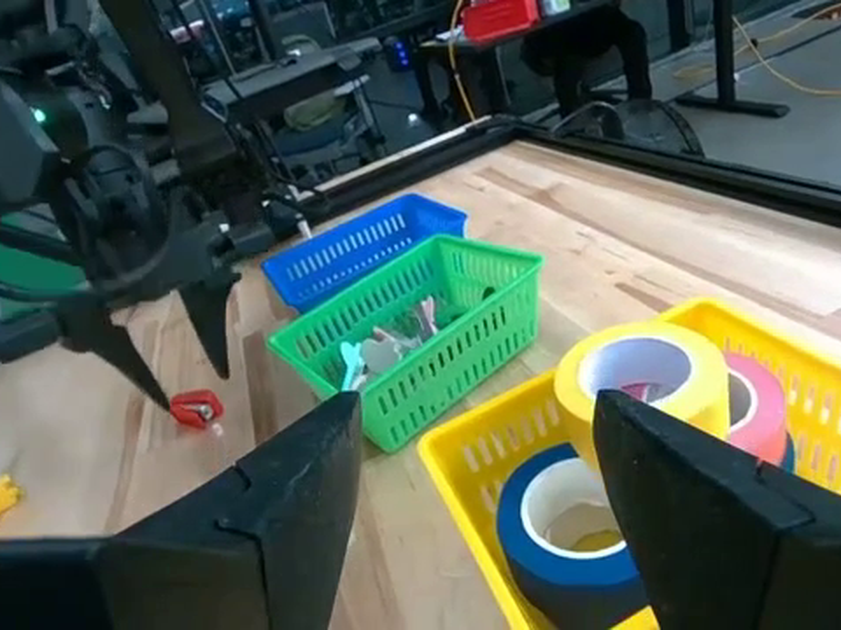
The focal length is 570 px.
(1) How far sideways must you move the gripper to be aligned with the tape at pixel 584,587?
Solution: Right by 0.04 m
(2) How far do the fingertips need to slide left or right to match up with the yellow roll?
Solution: Right by 0.08 m
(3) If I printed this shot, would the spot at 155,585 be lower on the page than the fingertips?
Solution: Yes
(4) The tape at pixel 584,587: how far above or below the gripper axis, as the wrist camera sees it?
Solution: Down by 0.08 m
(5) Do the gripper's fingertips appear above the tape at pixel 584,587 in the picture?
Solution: Yes
